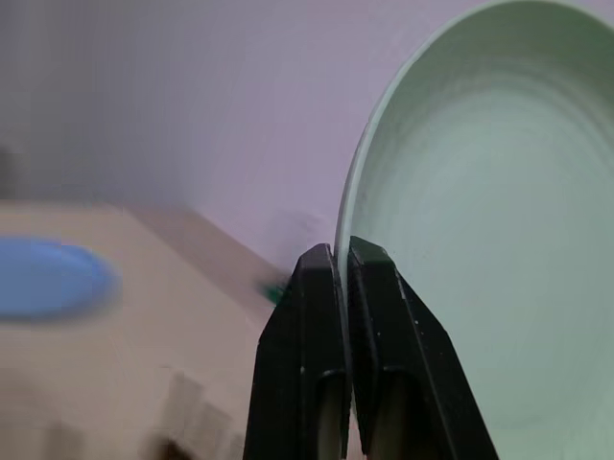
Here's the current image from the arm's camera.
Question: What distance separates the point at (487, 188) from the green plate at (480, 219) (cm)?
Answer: 1.2 cm

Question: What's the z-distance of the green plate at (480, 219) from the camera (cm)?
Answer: 12.9 cm

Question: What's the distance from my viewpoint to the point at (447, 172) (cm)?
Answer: 12.5 cm

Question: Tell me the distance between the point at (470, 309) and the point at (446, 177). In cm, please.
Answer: 4.4 cm

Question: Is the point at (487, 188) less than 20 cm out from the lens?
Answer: Yes

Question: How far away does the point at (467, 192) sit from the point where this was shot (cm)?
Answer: 12.8 cm

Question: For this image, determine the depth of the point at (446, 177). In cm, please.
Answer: 12.5 cm

